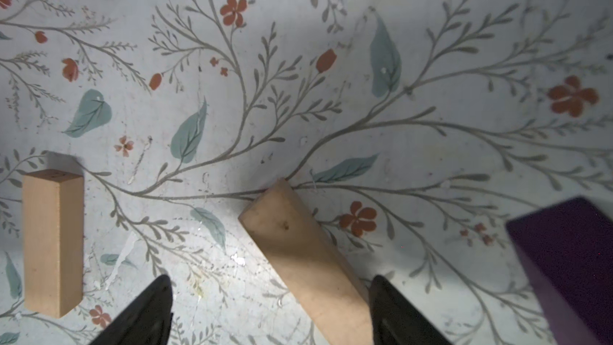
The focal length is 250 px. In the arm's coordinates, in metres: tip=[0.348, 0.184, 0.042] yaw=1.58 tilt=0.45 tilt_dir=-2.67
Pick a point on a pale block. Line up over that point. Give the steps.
Pale block: at (306, 273)
Where the gripper would land: (275, 269)
Offset right in the image ≈ 0.014 m
Offset up in the image ≈ 0.000 m
Image right, in the arm's axes = (cos(yaw), sin(yaw)) = (cos(1.58), sin(1.58)) = (-0.009, 1.000)
Image up, in the arm's axes = (-sin(yaw), cos(yaw)) = (-1.000, -0.009)
Move = offset right × image right + offset up × image up = 0.014 × (-0.009, 1.000) + 0.000 × (-1.000, -0.009) = (0.000, 0.014) m
Goal = tip + move = (0.348, 0.184) + (0.000, 0.014) = (0.348, 0.198) m
Distance to move = √(0.000² + 0.014²) = 0.014 m
Lined up before the move (within 0.02 m)? 0.014 < 0.02, so yes
